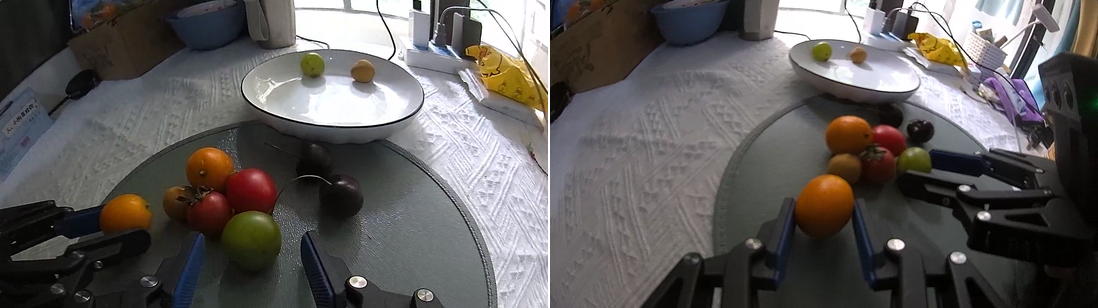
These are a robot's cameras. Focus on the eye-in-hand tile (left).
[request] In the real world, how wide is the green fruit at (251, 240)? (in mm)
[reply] Looks like 31mm.
